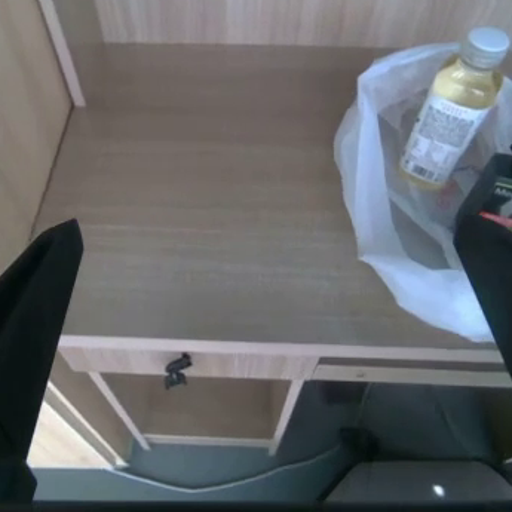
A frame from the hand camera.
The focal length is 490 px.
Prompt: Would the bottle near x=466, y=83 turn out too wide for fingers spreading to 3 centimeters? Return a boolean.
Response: true

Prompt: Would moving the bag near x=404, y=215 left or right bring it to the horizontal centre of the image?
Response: left

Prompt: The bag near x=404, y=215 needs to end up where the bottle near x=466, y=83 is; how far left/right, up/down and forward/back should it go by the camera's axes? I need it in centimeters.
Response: 3.2 right, 11.7 up, 7.1 back

